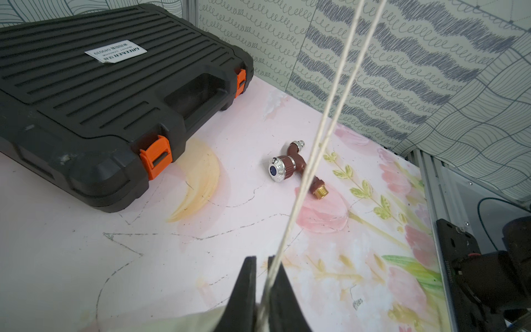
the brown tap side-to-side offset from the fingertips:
right by 4.3 centimeters
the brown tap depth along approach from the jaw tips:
20.3 centimeters
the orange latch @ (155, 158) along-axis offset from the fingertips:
14.0 centimeters
